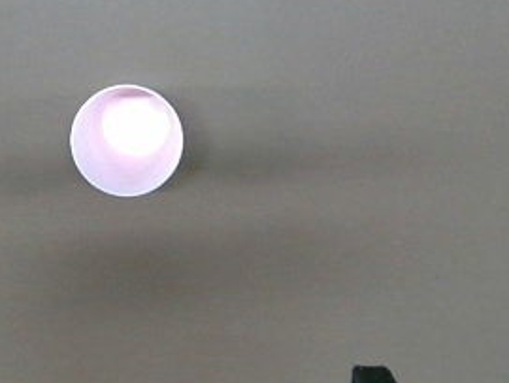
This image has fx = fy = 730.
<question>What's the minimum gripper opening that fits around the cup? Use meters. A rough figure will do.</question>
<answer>0.08 metres.</answer>
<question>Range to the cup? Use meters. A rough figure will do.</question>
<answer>0.53 metres.</answer>
